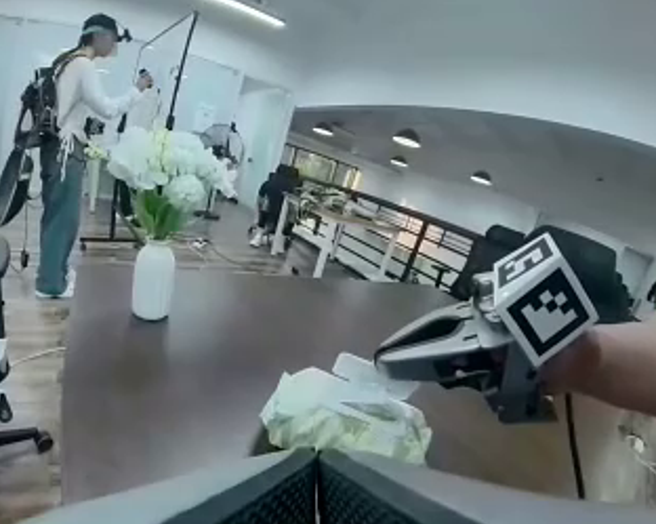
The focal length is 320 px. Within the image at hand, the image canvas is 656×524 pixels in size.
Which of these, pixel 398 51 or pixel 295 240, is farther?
pixel 295 240

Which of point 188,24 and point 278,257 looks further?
point 278,257

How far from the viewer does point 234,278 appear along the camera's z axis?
0.71m

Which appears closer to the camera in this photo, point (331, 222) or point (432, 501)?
point (432, 501)

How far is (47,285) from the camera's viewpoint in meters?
1.60

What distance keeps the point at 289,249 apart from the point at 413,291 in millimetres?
3266

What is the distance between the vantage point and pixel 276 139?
510.7 cm

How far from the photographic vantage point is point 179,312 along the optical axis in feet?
1.65

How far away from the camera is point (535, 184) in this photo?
11.350 ft

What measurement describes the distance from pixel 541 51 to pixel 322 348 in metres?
3.34

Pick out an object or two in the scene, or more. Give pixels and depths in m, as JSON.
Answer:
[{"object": "pack", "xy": [343, 415], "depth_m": 0.297}]

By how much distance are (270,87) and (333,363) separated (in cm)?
553.3

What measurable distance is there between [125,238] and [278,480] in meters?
3.26

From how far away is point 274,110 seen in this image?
5.07 metres

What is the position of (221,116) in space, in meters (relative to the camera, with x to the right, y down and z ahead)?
(-1.664, -2.346, 4.745)

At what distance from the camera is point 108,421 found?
25.4cm

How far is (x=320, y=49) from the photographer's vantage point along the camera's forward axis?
4664mm

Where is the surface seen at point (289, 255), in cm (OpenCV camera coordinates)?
(-49.7, -8.5, 404.1)
